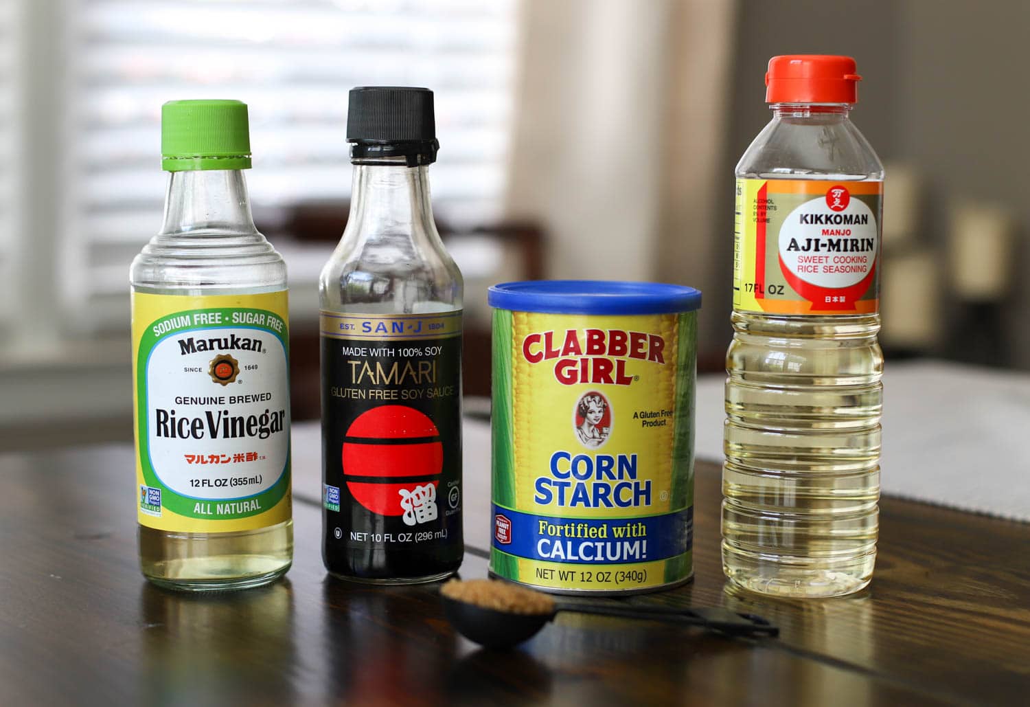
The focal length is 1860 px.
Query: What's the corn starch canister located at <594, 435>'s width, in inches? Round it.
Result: Something like 3 inches.
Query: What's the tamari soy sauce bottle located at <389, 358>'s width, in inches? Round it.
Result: Something like 2 inches.
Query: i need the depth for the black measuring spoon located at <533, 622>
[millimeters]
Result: It's roughly 662 millimeters from the lens.
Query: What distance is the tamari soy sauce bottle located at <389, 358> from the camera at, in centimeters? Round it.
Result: 73 centimeters.
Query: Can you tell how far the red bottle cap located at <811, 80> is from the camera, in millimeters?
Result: 722 millimeters or so.
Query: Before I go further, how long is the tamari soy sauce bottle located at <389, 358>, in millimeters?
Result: I make the tamari soy sauce bottle located at <389, 358> about 196 millimeters.
